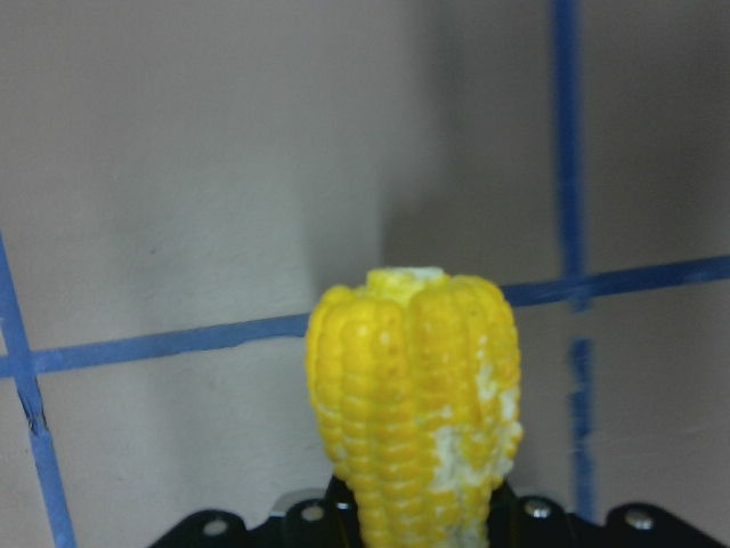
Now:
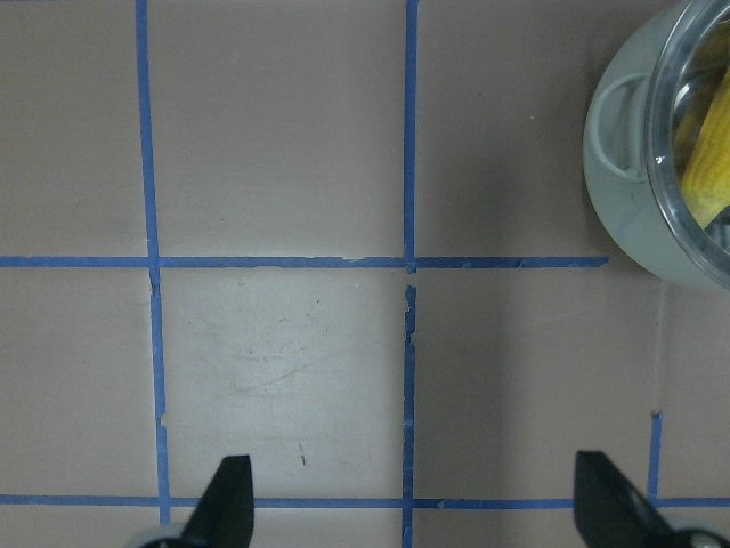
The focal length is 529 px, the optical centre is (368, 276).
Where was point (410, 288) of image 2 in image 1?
[580, 342]
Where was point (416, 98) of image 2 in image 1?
out of view
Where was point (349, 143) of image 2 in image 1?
[415, 39]
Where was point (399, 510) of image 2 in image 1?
out of view
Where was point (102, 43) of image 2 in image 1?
out of view
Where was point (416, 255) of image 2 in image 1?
[589, 270]
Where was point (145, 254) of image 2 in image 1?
[2, 348]
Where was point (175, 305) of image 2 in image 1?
[85, 446]
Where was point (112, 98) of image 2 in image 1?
out of view
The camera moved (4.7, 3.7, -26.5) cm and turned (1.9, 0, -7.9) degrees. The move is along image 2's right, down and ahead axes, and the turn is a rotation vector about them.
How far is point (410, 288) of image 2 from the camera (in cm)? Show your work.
In image 1: (580, 342)
Lens distortion: small
Corrected for the turn = (580, 342) rotated by (-1.9, 0, 7.9) degrees = (569, 389)
Disparity in x = 569 - 410 = 159 px
Pixels from centre = 569 - 368 = 201 px
Depth = (focal length * move right - pixels from centre * move ahead) / disparity = (529 * 4.7 - 201 * (-26.5)) / 159 = (2486.3 - (-5326.5)) / 159 = 7812.8 / 159 = 49.1 cm
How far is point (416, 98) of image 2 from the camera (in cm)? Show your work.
In image 1: out of view, so can't triangulate
Estimated depth ≈ 47.0 cm
